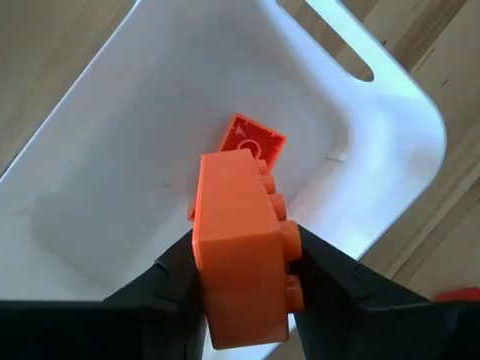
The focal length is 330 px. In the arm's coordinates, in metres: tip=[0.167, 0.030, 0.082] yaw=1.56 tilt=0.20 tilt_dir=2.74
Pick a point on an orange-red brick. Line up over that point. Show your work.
Orange-red brick: at (243, 249)
Where the gripper would land: (251, 239)
Offset right in the picture ~ -0.007 m
Offset up in the picture ~ 0.010 m, ignoring height (the point only appears below the landing spot because of the viewpoint)
Picture right, in the arm's axes = (cos(yaw), sin(yaw)) = (cos(1.56), sin(1.56)) = (0.011, 1.000)
Picture up, in the arm's axes = (-sin(yaw), cos(yaw)) = (-1.000, 0.011)
Move = offset right * picture right + offset up * picture up = -0.007 * (0.011, 1.000) + 0.010 * (-1.000, 0.011) = (-0.010, -0.007) m
New position = tip + move = (0.167, 0.030) + (-0.010, -0.007) = (0.157, 0.023) m
Length of the move = sqrt((-0.010)**2 + (-0.007)**2) = 0.012 m
Lined up already (within 0.02 m)? 0.012 < 0.02, so yes
